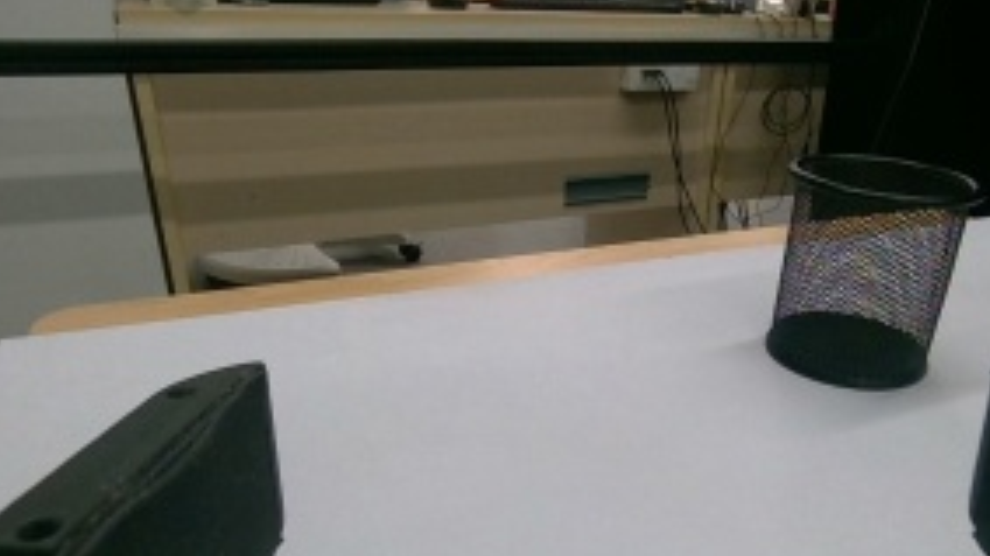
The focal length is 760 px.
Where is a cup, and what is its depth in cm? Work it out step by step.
Position in the image: (883, 208)
Endpoints: (785, 260), (944, 283)
Size in the image = √((944 − 785)² + (283 − 260)²) = 161 px
Real size ≈ 7.4 cm
Depth = focal length × real size / size in the image = 760 × 7.4 / 161 = 34.9 cm
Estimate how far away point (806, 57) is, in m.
1.401
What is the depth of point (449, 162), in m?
1.535
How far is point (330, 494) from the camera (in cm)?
28.5
